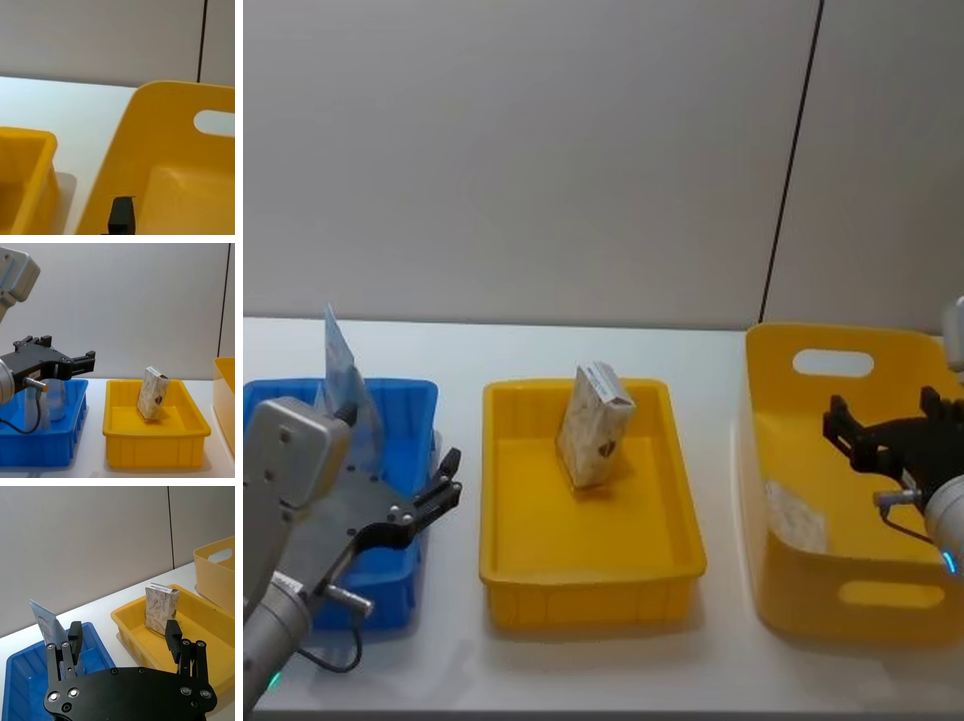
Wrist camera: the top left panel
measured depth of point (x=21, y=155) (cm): 40.8
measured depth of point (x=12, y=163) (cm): 41.6
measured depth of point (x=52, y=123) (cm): 51.2
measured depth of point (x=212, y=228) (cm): 37.7
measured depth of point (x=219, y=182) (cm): 42.1
